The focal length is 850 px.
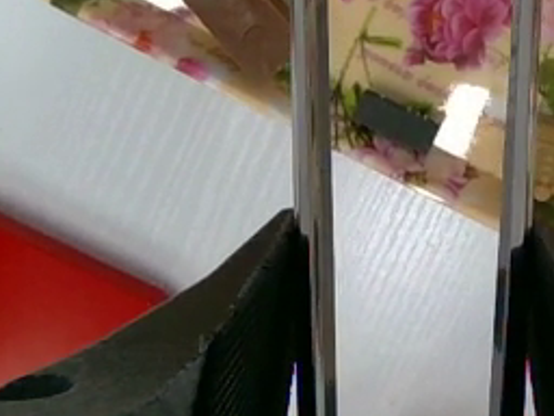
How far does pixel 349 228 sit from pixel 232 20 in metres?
0.08

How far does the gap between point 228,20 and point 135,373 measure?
0.604 ft

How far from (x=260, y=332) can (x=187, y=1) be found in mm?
173

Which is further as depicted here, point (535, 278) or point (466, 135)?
point (466, 135)

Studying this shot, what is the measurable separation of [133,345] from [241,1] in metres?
0.17

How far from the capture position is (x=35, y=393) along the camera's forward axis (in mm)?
76

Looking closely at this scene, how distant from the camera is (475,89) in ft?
0.83

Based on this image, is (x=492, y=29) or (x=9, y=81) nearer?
(x=492, y=29)

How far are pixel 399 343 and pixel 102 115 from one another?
0.413 ft

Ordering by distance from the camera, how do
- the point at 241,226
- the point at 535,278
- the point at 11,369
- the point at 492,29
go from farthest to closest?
the point at 11,369, the point at 241,226, the point at 492,29, the point at 535,278

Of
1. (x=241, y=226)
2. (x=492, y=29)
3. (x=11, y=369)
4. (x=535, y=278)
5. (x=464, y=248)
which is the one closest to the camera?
(x=535, y=278)

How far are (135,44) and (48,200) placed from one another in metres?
0.08

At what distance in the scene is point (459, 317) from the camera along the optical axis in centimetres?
28.2

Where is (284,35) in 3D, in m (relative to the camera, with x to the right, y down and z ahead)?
(0.002, -0.051, 0.250)

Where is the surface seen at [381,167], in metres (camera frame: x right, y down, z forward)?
(0.032, -0.012, 0.256)

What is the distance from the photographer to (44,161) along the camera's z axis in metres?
0.31

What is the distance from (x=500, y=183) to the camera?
0.26m

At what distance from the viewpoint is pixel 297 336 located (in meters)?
0.13

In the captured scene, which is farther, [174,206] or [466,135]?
[174,206]

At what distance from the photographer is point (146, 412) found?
68 millimetres

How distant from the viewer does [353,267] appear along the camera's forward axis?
0.944 feet

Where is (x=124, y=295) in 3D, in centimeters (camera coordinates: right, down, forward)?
(-5.2, 3.0, 31.3)

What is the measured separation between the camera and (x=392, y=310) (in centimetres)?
28.8
